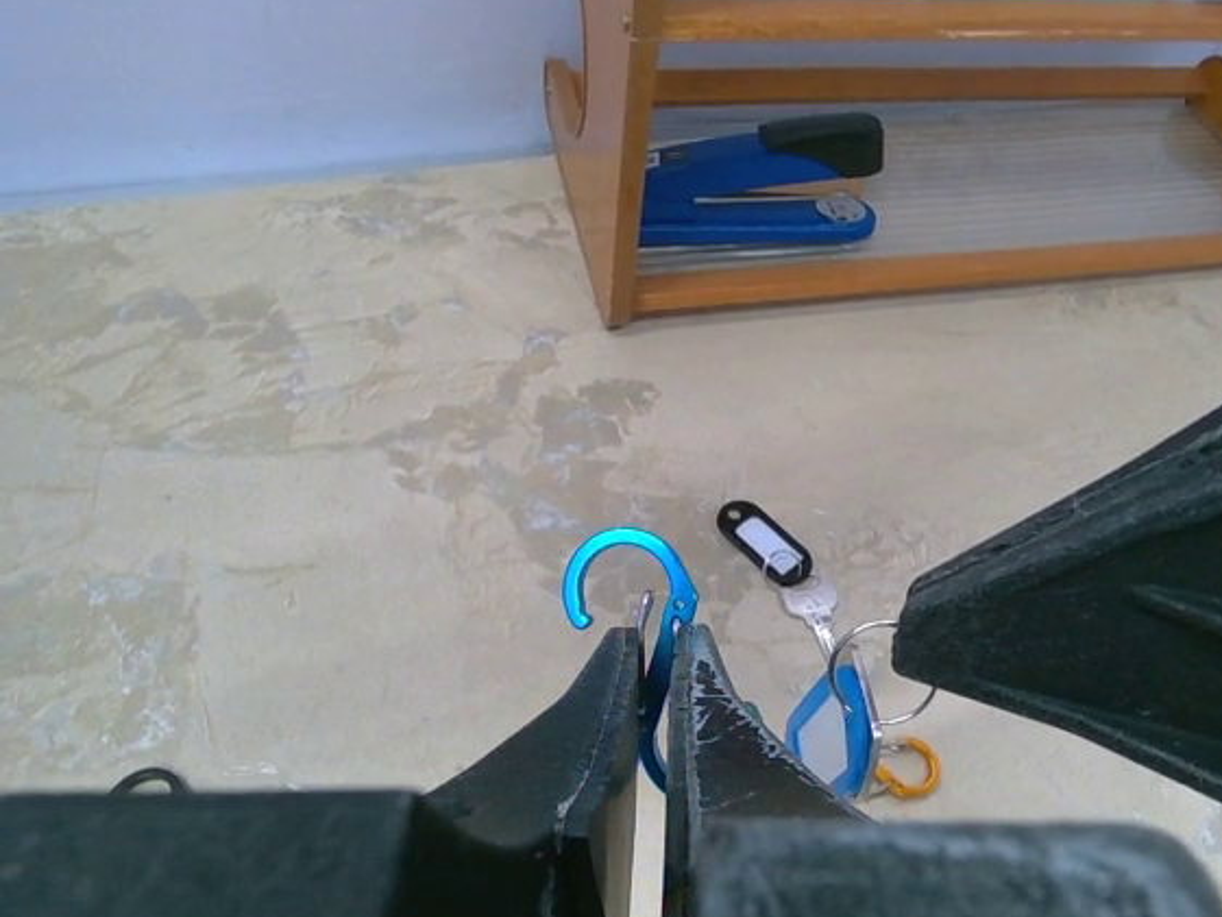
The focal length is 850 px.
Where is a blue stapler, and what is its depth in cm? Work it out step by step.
Location: (704, 201)
Edges: (761, 126), (763, 244)
Apparent span = √((763 - 761)² + (244 - 126)²) = 118 px
True span ≈ 5.9 cm
Distance from the camera = focal length × true span / apparent span = 850 × 5.9 / 118 = 42.5 cm
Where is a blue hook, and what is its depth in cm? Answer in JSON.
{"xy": [680, 610], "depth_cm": 14.4}
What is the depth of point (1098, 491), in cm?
12.2
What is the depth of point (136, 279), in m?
0.40
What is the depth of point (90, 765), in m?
0.28
